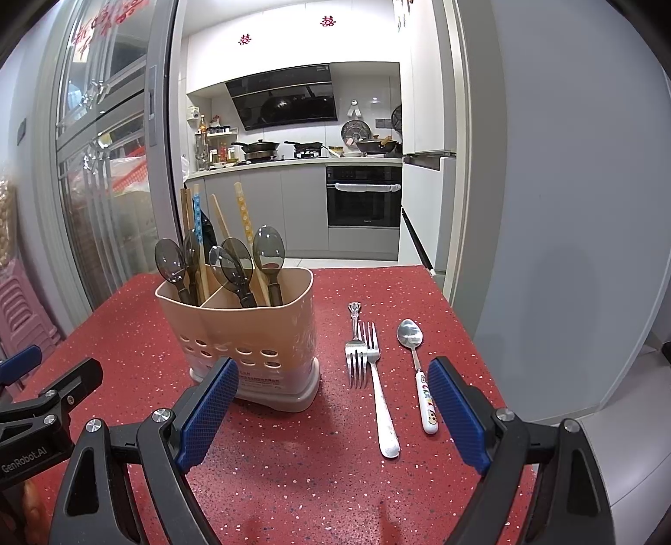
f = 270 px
The camera is separated from the small fork near 355,344 by 32.4 cm.
The camera is separated from the beige utensil holder near 252,340 by 21.0 cm.
The camera is separated from the longer fork near 380,400 by 25.6 cm.
The camera is separated from the white patterned handle near 419,374 by 27.6 cm.
The camera is separated from the point at 122,274 by 66.9 cm.
The camera is separated from the point at 163,173 by 50.1 cm.
